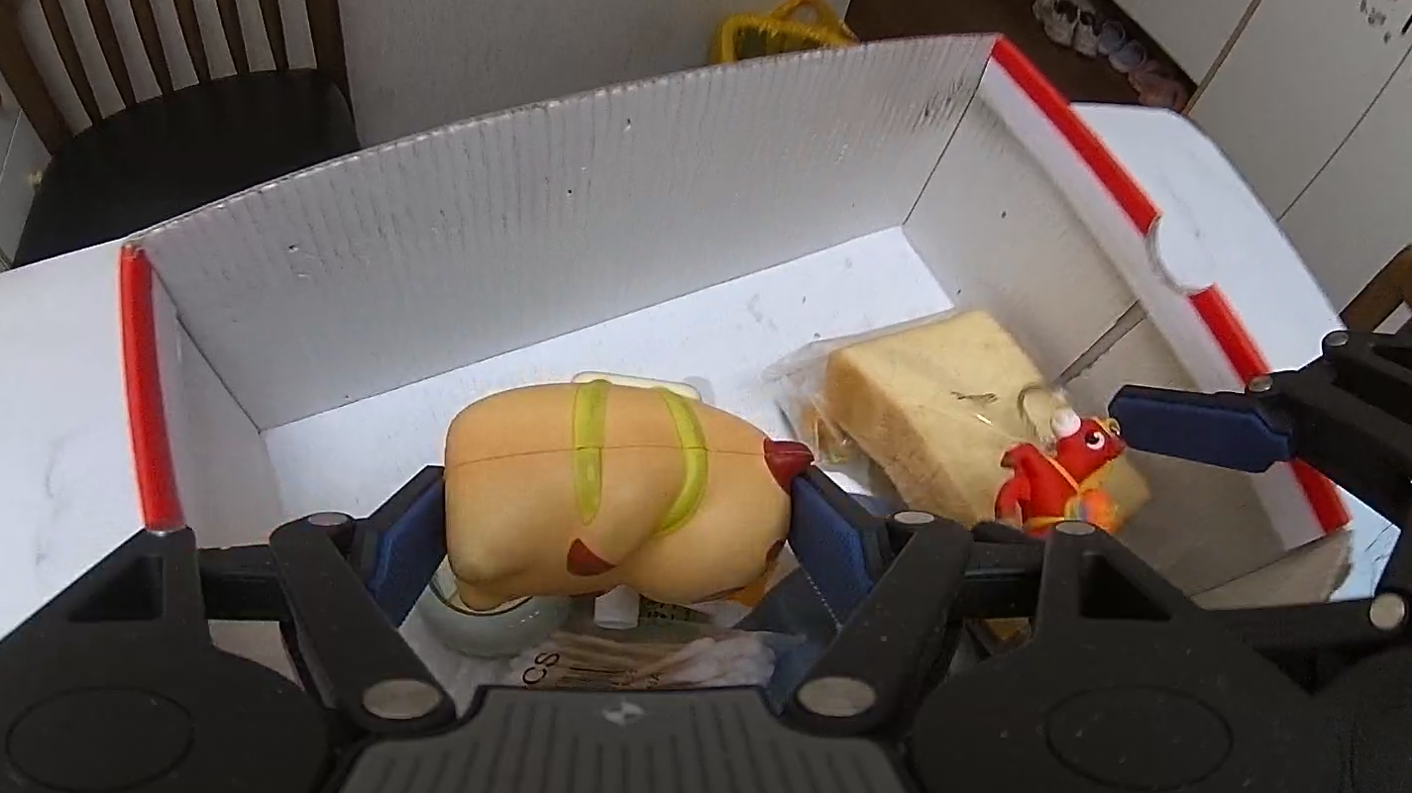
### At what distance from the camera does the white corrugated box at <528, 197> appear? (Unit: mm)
approx. 204 mm

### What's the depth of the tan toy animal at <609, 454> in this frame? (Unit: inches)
approx. 5 in

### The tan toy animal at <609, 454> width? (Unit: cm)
approx. 4 cm

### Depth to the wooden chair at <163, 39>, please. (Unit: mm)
approx. 753 mm

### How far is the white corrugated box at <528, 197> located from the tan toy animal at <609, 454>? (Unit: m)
approx. 0.10 m

